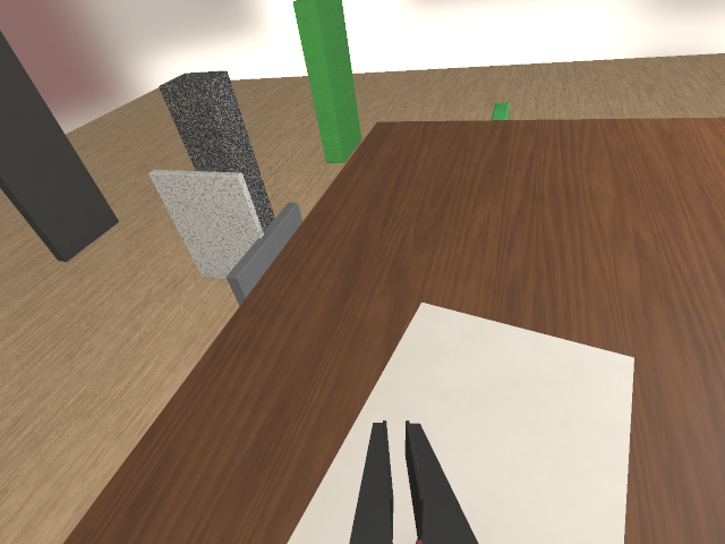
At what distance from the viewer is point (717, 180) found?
68.2 centimetres

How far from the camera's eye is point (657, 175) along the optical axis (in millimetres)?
719

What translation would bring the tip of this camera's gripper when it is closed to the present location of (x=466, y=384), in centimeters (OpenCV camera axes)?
(10.5, 7.3, 32.3)

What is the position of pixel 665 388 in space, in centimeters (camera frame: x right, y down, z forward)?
(31.3, 12.0, 42.0)

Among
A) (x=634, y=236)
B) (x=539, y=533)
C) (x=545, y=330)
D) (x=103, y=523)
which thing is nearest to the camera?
(x=539, y=533)

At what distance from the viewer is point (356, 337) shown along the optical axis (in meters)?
0.530

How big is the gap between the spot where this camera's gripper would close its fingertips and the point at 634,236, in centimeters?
62.5

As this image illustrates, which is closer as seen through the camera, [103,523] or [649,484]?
[649,484]

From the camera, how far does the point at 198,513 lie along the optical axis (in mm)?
389

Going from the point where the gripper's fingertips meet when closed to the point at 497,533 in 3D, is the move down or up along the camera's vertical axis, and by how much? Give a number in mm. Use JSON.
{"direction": "down", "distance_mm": 167}

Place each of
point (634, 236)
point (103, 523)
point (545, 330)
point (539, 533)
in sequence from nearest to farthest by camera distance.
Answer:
point (539, 533) < point (103, 523) < point (545, 330) < point (634, 236)

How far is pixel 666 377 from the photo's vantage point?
429 millimetres

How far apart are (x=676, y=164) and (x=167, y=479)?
3.039 ft

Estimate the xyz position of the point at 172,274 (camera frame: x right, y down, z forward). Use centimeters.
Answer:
(-98.6, 1.5, 211.3)

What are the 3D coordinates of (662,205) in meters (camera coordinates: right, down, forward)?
(0.480, -0.106, 0.651)

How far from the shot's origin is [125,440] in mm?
1410

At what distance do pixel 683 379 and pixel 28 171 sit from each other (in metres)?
2.745

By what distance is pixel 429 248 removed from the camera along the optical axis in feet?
2.128

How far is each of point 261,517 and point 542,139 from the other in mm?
867

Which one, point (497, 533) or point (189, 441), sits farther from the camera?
point (189, 441)

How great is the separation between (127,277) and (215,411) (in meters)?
1.999

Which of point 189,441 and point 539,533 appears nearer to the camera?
point 539,533

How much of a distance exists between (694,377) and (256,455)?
0.465 meters

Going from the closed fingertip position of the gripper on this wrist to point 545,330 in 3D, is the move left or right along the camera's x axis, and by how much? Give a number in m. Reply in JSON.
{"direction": "right", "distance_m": 0.213}

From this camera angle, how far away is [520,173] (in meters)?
0.786

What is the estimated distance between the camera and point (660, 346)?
45.8 cm

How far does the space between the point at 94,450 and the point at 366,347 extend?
1378 mm
